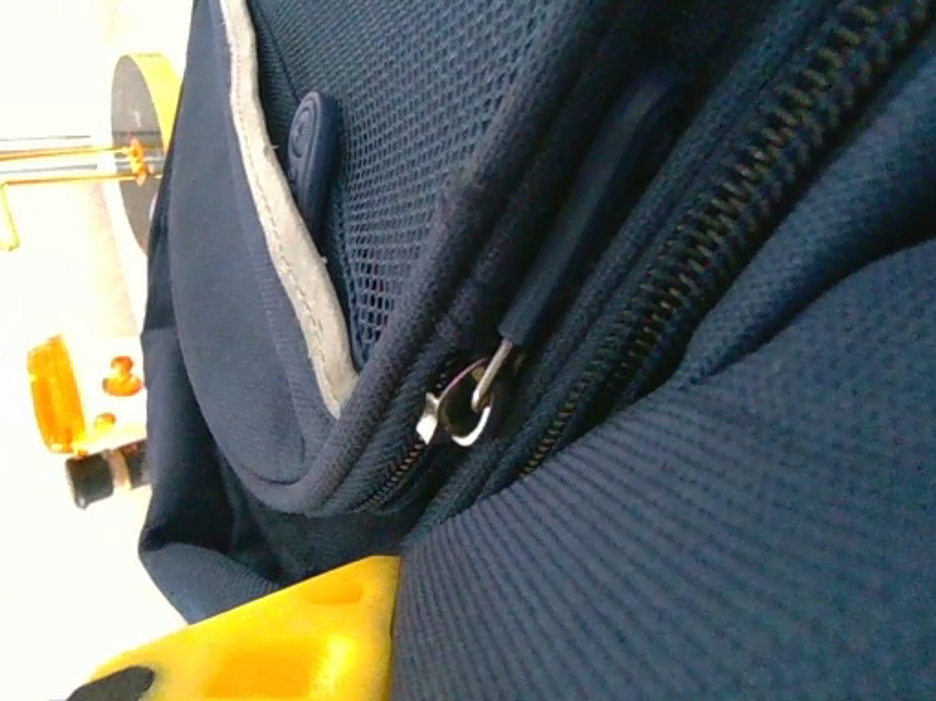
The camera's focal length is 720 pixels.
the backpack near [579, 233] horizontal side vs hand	right
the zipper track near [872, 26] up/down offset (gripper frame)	up: 6.8 centimeters
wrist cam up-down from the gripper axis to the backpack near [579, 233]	up: 4.3 centimeters
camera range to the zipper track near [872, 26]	6.6 centimeters
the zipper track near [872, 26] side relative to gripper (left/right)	right
